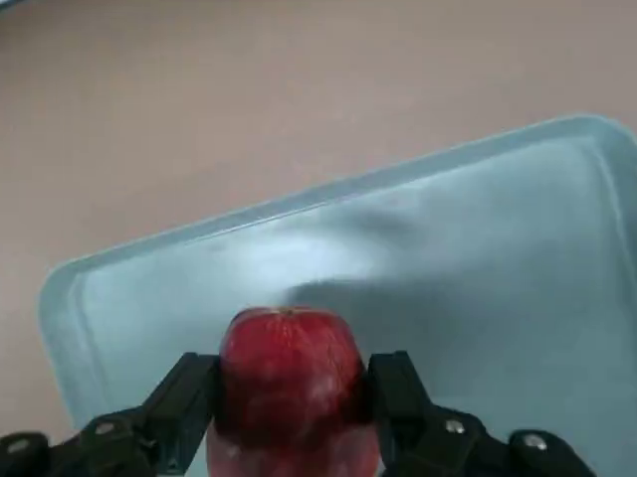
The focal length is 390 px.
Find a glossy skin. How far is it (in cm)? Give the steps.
Position in the image: (295, 419)
Edge pixels: (225, 392), (360, 392)
Size in pixels = 360 - 225 = 135 px
True size ~ 4.5 cm
Depth = focal length * true size / size in pixels = 390 * 4.5 / 135 = 13.0 cm
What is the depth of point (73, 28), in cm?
23.1
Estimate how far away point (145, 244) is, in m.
0.235
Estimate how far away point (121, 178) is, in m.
0.236
